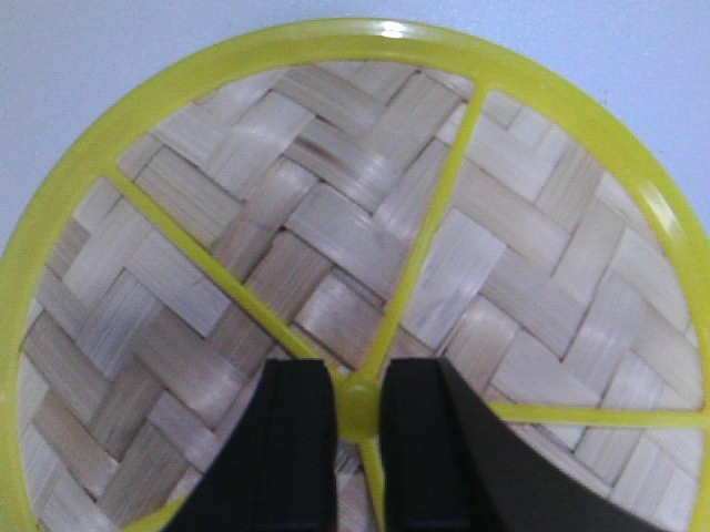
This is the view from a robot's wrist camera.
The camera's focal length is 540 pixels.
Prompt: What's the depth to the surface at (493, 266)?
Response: Its depth is about 149 millimetres.

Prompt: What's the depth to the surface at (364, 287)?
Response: Its depth is about 144 millimetres.

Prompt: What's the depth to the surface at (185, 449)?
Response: Its depth is about 134 millimetres.

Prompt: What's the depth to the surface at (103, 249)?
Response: Its depth is about 151 millimetres.

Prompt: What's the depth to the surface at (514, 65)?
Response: Its depth is about 170 millimetres.

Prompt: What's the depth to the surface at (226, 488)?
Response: Its depth is about 77 millimetres.

